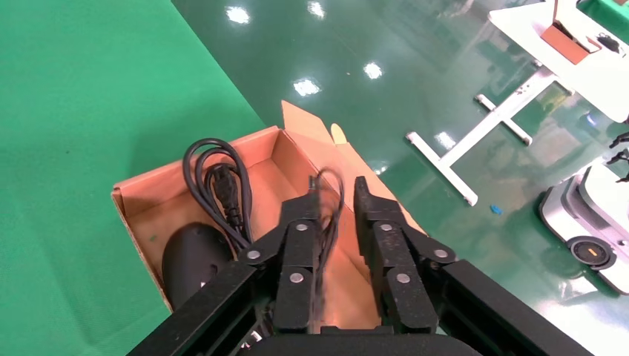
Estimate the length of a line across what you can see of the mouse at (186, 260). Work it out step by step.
True size ≈ 6.1 cm
Edges: (163, 282), (219, 232)
Size in the image = √((219 - 163)² + (282 - 232)²) = 75 px
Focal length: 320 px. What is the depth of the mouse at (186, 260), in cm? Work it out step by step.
Distance from the camera = focal length · true size / size in the image = 320 · 6.1 / 75 = 26.0 cm
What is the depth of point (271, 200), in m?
0.369
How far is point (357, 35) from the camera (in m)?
2.258
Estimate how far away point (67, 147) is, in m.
0.319
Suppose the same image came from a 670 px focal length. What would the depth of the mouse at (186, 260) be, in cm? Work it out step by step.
Distance from the camera = focal length · true size / size in the image = 670 · 6.1 / 75 = 54.5 cm
